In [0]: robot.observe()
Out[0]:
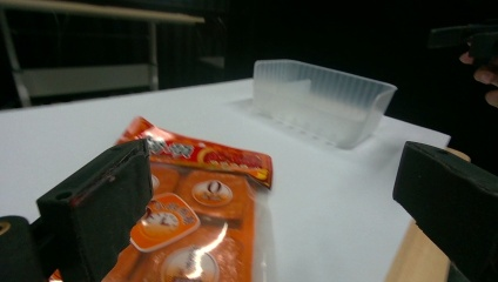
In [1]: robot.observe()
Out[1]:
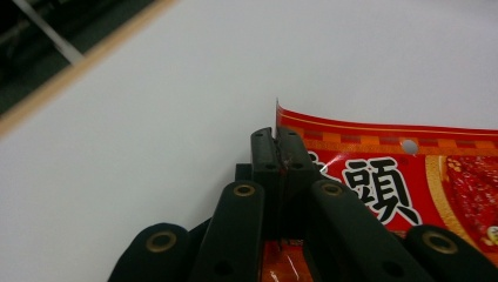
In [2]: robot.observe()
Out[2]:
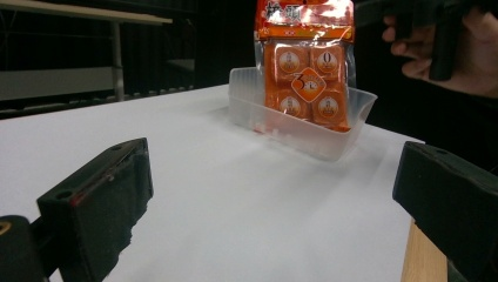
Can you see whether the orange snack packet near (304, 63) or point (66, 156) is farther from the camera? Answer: the orange snack packet near (304, 63)
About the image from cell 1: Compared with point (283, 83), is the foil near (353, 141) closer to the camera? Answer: yep
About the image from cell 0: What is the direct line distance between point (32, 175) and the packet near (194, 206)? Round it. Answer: 18cm
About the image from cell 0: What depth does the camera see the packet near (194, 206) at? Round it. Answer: 21cm
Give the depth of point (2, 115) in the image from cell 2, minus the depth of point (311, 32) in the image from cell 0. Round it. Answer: 56cm
